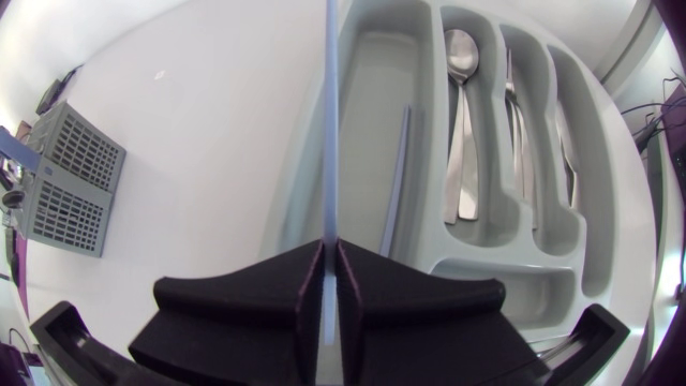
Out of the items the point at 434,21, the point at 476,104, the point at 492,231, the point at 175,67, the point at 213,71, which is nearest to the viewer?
the point at 492,231

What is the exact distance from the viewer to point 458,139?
180 millimetres

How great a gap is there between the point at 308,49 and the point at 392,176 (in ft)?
0.56

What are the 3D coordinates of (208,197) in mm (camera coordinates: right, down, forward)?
(-107, 15, 190)

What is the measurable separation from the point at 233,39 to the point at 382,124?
24.3 centimetres

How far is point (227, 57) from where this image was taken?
25.8 cm

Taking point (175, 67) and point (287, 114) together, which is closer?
point (287, 114)

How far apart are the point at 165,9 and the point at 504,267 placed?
76.7 cm

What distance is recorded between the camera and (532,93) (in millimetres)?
177

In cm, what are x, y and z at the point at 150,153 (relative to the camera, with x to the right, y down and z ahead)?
(-20.6, -3.0, 21.8)

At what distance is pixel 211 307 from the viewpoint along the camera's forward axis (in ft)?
0.13

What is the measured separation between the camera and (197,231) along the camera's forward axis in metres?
0.18

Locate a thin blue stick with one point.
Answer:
(329,128)

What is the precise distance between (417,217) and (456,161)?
0.07 m

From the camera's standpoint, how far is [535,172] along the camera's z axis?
0.17m

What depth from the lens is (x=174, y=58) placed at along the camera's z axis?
283mm

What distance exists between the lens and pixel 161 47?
1.014 ft

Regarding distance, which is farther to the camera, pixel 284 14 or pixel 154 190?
pixel 284 14
